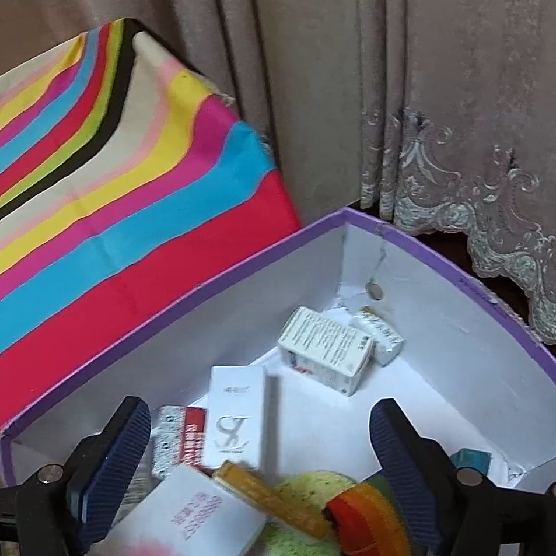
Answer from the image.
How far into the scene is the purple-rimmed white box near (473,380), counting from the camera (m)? 0.231 m
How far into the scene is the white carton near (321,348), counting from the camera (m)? 0.271 m
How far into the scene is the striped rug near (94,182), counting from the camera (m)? 0.358 m
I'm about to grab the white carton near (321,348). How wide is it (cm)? 4.7 cm
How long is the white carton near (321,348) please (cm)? 7.1 cm
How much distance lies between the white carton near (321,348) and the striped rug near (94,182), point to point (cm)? 30.2 cm
